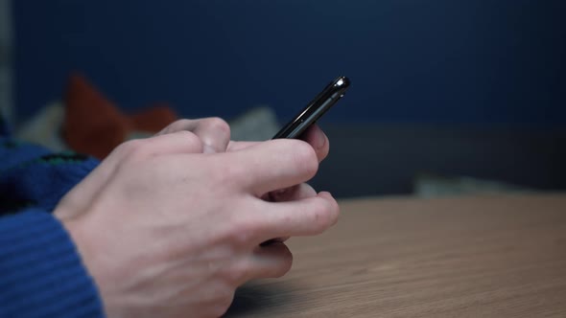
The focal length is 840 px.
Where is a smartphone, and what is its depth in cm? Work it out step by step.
Location: (315, 108)
Opposite edges: (272, 138), (349, 79)
Size in pixels = sqrt((349 - 272)^2 + (138 - 79)^2) = 97 px
Physical size ≈ 6.0 cm
Depth = focal length * physical size / size in pixels = 840 * 6.0 / 97 = 52.0 cm
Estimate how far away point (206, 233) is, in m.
0.460
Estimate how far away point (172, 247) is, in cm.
45.6
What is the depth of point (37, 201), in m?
0.644
